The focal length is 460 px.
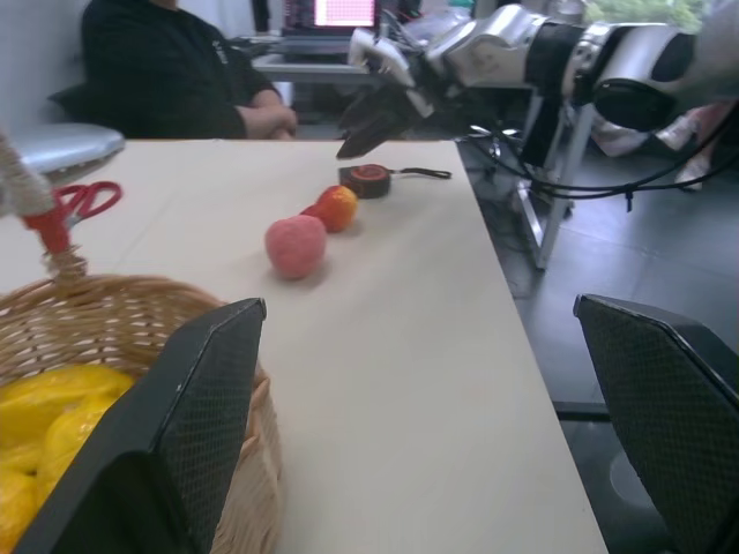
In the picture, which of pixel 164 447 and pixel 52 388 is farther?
pixel 52 388

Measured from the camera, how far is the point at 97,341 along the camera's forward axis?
0.292 m

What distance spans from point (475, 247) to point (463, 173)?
20.5 centimetres

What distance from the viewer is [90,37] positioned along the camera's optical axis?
963 millimetres

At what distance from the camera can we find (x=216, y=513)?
74mm

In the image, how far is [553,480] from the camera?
0.276 metres

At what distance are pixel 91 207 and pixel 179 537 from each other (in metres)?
0.670

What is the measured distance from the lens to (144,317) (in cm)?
28.1

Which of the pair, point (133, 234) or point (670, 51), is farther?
point (133, 234)

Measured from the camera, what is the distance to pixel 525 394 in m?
0.332

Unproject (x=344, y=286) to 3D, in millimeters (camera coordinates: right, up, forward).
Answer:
(-20, -6, 440)

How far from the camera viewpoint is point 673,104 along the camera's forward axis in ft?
1.180

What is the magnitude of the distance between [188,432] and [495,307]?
376mm

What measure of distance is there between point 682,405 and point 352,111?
0.519 meters

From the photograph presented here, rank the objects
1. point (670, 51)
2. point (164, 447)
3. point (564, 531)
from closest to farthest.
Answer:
point (164, 447) < point (564, 531) < point (670, 51)

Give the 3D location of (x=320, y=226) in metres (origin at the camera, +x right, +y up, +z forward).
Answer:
(-0.043, 0.051, 0.435)

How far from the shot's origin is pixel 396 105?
0.491m

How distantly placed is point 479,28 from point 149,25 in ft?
2.840

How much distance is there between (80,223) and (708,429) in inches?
25.93

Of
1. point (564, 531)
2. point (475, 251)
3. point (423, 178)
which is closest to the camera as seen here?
point (564, 531)

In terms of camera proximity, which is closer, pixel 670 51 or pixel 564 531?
pixel 564 531

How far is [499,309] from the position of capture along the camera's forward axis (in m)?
0.408

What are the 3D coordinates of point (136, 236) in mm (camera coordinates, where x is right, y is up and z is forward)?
(-271, 53, 540)
